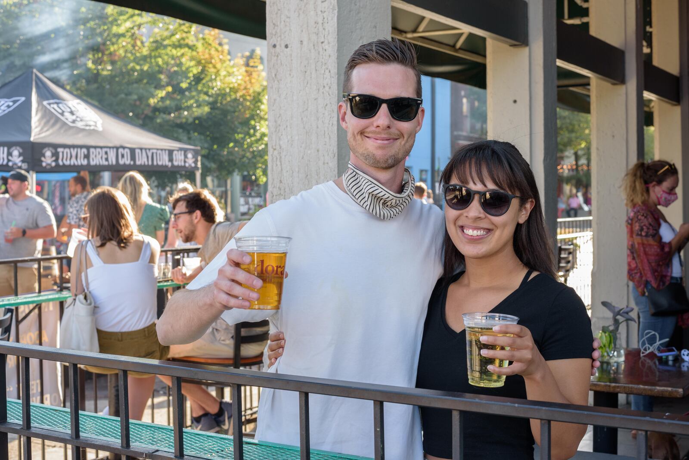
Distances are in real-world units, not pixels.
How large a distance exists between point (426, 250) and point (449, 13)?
7.66 feet

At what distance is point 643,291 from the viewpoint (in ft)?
20.4

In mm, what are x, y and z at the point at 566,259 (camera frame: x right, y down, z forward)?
(3855, 521, 12422)

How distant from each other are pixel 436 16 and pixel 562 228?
1573 centimetres

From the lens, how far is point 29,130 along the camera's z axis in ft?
30.3

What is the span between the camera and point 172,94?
27.0 metres

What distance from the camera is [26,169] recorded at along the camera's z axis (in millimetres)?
9023

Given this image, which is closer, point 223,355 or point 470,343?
point 470,343

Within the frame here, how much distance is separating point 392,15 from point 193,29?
21.6m

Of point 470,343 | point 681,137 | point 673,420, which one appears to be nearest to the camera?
point 673,420

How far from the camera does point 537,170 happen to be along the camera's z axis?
5.36m

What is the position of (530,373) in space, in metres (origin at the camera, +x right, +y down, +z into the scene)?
(0.43, 0.33, 1.64)

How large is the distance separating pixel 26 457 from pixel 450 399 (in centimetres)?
126

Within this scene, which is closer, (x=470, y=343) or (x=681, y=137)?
(x=470, y=343)

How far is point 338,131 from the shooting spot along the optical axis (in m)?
3.11

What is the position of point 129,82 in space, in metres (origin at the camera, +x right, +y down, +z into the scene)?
(-7.89, -5.42, 26.17)

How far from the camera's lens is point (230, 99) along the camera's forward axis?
27516 millimetres

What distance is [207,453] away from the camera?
1.71 m

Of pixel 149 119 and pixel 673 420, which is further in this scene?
pixel 149 119

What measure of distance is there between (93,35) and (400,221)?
27521mm

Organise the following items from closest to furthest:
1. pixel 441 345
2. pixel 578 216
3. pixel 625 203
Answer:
pixel 441 345, pixel 625 203, pixel 578 216

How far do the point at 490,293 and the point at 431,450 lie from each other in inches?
18.9

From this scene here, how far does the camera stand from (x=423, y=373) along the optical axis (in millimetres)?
2076
